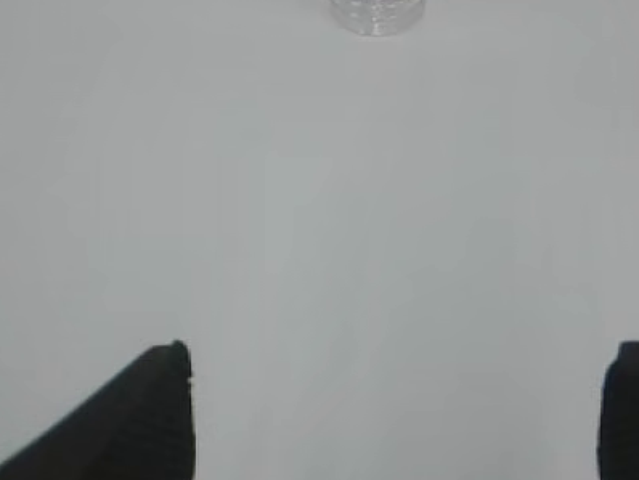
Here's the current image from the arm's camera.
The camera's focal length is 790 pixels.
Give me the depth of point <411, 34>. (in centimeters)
49.8
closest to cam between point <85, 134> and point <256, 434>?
point <256, 434>
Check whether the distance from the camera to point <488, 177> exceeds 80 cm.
no
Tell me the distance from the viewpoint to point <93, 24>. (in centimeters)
51.5
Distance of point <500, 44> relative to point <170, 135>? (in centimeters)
21.1
